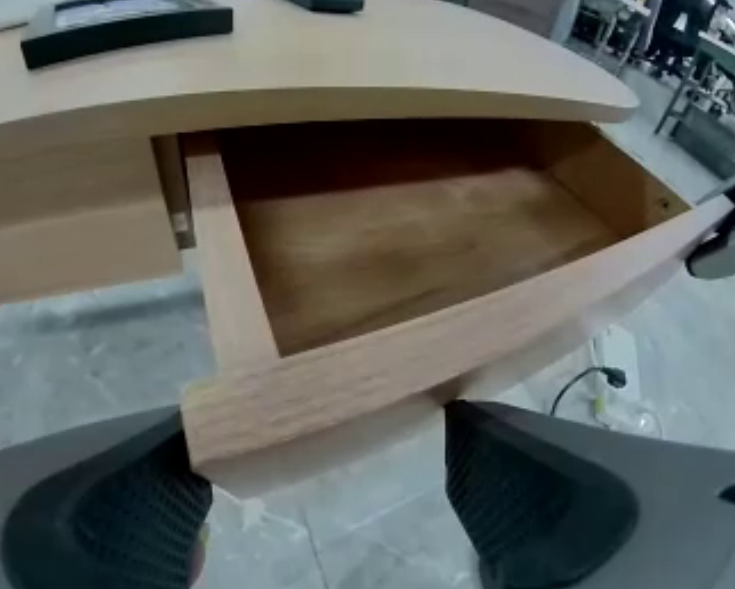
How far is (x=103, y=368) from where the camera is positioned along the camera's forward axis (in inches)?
17.18

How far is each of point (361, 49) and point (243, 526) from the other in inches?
19.62

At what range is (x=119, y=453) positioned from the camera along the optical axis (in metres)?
0.06

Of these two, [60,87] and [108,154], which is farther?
[108,154]

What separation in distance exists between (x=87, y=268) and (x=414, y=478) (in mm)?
456

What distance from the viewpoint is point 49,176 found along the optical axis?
114 mm

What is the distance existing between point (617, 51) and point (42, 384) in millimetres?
4007

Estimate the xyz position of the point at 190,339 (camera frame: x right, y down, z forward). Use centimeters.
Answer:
(-27.4, 7.7, 50.3)

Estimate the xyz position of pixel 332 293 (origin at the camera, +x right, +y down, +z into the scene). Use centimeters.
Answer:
(-1.5, 0.0, 14.4)

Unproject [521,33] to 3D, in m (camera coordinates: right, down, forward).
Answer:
(0.219, -0.341, 0.368)

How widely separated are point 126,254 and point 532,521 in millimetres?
219

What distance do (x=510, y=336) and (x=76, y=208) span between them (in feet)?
0.64

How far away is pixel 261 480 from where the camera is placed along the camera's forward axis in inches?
3.38

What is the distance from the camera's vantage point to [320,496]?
42.3 cm

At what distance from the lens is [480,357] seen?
0.09m

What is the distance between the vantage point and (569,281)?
0.347ft

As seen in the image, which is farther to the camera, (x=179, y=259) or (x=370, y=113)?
(x=179, y=259)

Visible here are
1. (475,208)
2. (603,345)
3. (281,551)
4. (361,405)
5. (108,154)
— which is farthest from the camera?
(603,345)

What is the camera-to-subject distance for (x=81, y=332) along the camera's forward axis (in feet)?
1.49

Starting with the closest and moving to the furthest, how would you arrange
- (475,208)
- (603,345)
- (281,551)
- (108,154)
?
(108,154) < (475,208) < (281,551) < (603,345)

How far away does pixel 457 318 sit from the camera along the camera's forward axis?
91 millimetres

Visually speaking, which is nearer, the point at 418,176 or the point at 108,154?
the point at 108,154
